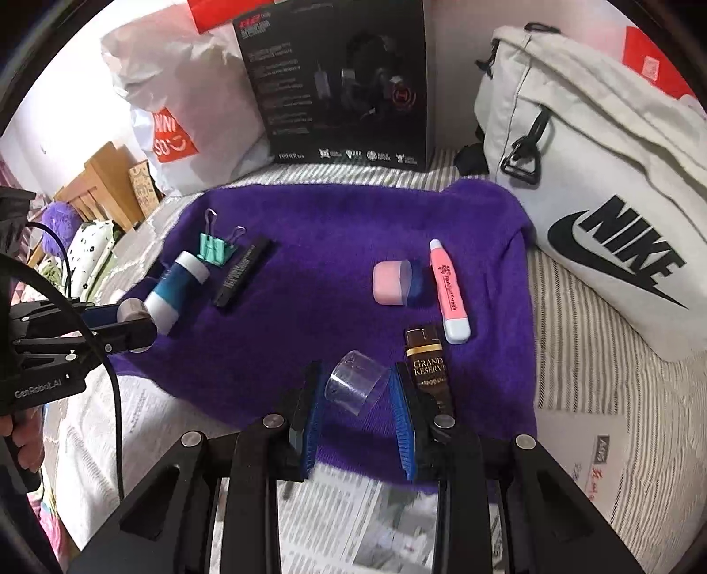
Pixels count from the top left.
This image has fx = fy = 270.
Q: Find the depth of the brown tube at (426, 366).
A: 0.156m from the camera.
Q: Could you work out the distance between point (572, 360) and the brown tube at (426, 366)?
A: It's about 0.120m.
Q: Does point (572, 360) lie beyond 0.3m of the camera?
A: no
Q: Using depth, how far is point (339, 521) from point (136, 209)?
A: They're about 0.951m apart.
Q: Estimate the distance that separates point (329, 123) and point (252, 300).
A: approx 0.220m
Q: Depth to point (252, 300), please.
A: I'd estimate 0.212m.
